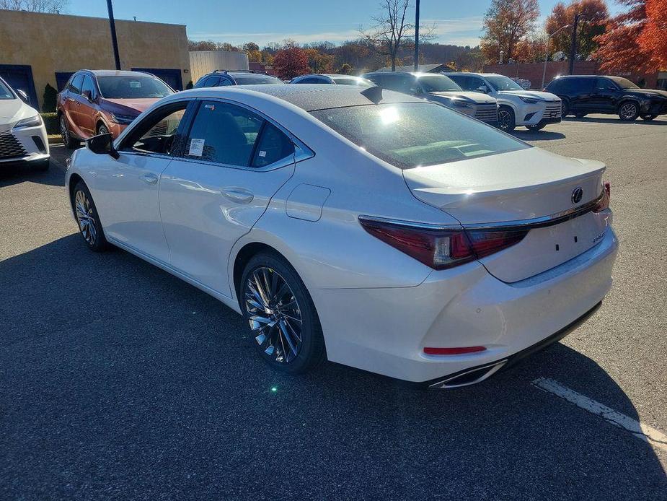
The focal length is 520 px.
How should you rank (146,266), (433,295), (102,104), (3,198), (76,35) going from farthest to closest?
(76,35) → (102,104) → (3,198) → (146,266) → (433,295)

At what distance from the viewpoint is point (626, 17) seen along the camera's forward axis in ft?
127

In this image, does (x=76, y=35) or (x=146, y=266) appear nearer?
(x=146, y=266)

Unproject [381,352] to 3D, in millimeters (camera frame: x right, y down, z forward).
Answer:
(224, 481, 2441)

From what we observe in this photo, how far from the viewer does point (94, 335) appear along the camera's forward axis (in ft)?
11.8

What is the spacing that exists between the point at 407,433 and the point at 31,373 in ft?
7.48

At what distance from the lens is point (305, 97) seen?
328cm

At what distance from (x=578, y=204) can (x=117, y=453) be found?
2576 millimetres

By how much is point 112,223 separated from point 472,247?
3.60 metres

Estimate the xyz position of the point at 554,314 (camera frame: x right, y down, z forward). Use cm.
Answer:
(108, 31, 253)

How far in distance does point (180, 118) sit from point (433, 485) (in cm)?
310

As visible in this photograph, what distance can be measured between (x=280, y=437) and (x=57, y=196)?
6840mm

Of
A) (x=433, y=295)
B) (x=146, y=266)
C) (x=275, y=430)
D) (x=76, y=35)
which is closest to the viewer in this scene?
(x=433, y=295)

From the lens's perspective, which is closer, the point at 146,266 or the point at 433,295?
the point at 433,295

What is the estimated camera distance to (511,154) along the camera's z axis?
3.03m

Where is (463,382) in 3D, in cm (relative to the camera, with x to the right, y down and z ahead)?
(60, 61, 239)

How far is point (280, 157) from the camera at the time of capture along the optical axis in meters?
2.97

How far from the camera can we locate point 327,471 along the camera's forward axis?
2346 mm

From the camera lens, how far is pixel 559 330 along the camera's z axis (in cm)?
259

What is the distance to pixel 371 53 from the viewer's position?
5966cm

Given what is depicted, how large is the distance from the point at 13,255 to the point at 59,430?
332 cm

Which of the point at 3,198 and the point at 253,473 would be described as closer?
the point at 253,473

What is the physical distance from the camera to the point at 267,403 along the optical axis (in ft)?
9.32
